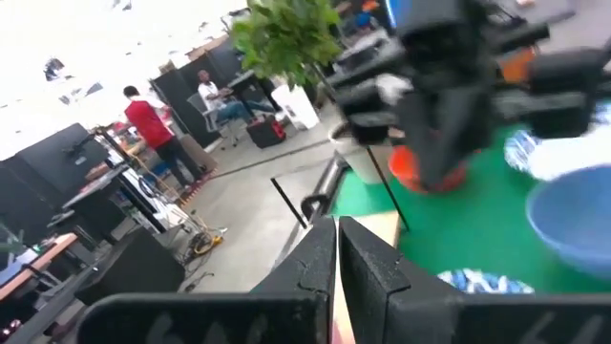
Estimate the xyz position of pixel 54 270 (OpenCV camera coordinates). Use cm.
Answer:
(-204.6, 77.3, 246.8)

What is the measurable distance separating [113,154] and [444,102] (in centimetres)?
359.9

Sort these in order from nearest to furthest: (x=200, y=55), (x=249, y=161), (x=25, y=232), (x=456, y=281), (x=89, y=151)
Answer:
(x=456, y=281) → (x=25, y=232) → (x=89, y=151) → (x=249, y=161) → (x=200, y=55)

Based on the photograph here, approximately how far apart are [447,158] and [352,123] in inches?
4.46

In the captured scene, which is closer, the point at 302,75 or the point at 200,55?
the point at 302,75

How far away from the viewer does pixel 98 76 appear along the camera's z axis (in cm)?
455.1

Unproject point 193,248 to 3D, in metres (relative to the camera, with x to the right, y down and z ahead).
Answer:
(-1.070, 0.687, 2.869)

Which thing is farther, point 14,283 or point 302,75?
point 14,283

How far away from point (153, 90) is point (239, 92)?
5.257ft

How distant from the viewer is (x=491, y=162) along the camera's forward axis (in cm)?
56.8

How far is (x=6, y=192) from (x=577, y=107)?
3459mm

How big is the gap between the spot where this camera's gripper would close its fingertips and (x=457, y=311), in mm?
74

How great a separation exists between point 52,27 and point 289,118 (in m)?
3.498

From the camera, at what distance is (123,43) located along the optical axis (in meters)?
4.756

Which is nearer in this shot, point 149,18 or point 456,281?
point 456,281

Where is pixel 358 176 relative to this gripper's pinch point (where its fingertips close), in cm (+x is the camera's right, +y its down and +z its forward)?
(10.9, -1.6, 62.8)

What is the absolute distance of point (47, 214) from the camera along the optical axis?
8.616 feet

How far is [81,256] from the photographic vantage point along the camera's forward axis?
2.465m

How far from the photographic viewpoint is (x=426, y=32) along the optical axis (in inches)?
9.20

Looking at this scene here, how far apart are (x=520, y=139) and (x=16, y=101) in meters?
5.345

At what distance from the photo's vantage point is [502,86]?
0.242m

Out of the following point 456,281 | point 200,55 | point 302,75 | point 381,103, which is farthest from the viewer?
point 200,55

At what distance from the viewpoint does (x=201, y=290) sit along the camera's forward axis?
2.310 meters

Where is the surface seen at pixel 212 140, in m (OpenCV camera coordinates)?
(-1.725, -0.614, 5.560)

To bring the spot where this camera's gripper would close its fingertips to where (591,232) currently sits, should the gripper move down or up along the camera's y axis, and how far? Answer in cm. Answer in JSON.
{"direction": "down", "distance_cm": 5.0}

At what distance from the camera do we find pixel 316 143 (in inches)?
142.32

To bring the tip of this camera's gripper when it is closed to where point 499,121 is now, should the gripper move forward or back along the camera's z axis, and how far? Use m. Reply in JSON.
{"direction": "forward", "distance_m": 0.132}
